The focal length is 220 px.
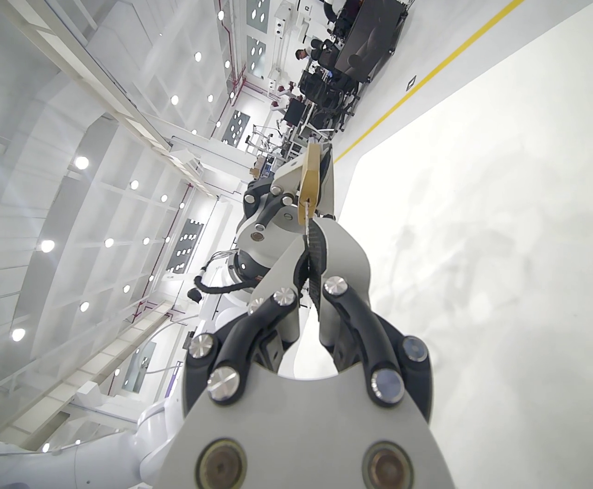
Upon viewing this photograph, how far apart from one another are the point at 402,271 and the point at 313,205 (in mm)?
218

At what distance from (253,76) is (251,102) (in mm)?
771

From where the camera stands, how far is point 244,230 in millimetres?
195

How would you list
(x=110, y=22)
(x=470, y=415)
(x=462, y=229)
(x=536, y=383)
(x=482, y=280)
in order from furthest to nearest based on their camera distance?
(x=110, y=22) > (x=462, y=229) > (x=482, y=280) > (x=470, y=415) > (x=536, y=383)

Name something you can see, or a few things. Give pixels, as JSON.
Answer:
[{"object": "thin silver key", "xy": [307, 223]}]

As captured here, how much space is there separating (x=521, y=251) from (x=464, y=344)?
95 mm

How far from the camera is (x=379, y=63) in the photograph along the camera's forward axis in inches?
136.37

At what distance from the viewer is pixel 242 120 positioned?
6240 millimetres

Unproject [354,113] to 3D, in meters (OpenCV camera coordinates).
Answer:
(0.915, -2.115, 3.840)

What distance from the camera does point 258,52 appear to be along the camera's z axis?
5.93 metres

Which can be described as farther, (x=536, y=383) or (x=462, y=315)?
(x=462, y=315)

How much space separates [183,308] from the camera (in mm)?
5717

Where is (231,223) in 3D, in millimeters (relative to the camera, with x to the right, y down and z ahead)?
(-1919, -290, 6069)

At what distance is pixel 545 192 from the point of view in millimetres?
174

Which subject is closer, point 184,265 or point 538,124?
point 538,124

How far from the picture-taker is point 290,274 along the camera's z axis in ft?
0.34

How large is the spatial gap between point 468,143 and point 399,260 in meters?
0.17

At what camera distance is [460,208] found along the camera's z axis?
25.4 cm
